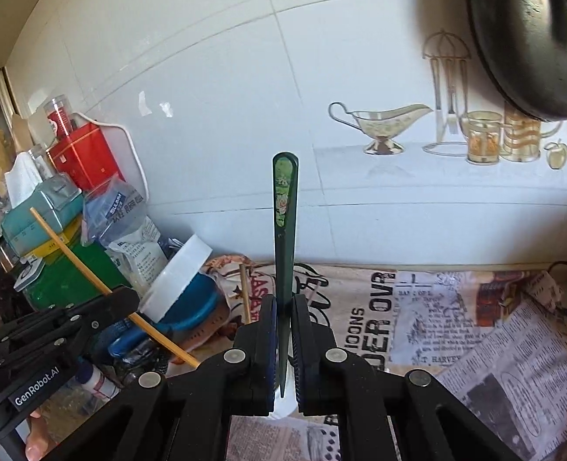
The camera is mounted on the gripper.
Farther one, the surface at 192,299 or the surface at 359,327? surface at 192,299
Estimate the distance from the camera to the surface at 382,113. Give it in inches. 11.8
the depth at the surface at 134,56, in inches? 12.9
